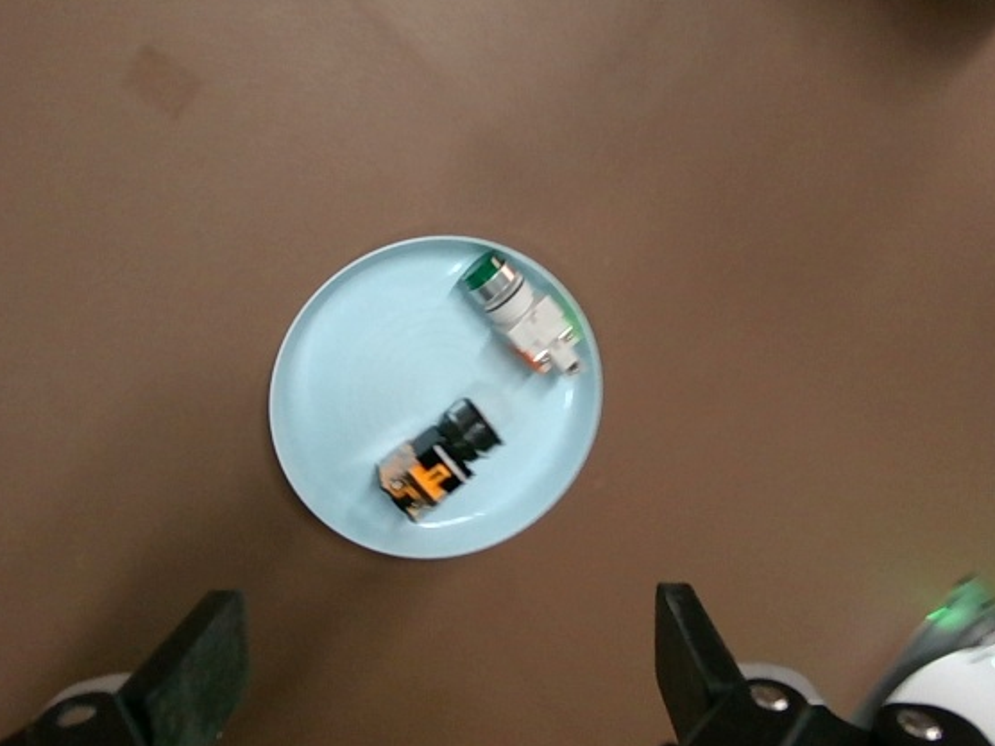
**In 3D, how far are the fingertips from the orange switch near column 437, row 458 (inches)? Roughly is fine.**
8

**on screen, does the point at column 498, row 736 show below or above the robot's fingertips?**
below

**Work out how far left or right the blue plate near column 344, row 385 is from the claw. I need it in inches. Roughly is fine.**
3 to the left

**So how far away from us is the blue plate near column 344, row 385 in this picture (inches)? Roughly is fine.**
15

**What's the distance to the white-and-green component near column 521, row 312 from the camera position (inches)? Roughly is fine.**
15

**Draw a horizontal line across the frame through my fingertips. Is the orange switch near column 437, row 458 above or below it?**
above

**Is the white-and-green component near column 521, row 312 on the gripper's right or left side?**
right

